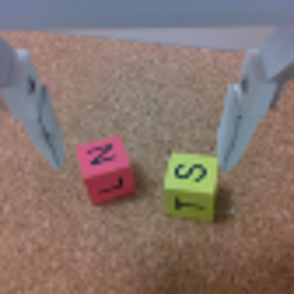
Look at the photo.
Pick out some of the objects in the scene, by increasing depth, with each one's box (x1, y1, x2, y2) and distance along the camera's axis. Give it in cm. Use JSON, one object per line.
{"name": "yellow-green letter cube", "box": [164, 154, 217, 220], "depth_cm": 25.1}
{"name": "red letter cube", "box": [77, 136, 136, 203], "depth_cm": 26.2}

